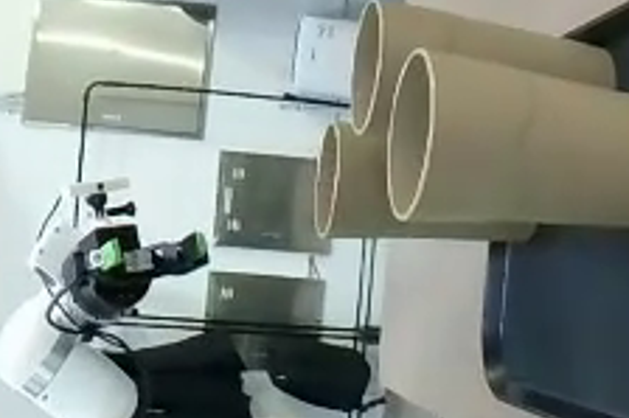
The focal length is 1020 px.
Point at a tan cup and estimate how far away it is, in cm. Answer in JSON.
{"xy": [490, 141], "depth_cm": 46.1}
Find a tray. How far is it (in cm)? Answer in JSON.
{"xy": [602, 318], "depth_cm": 62.8}
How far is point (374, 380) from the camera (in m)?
4.43
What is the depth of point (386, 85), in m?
0.59
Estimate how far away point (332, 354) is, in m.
4.30
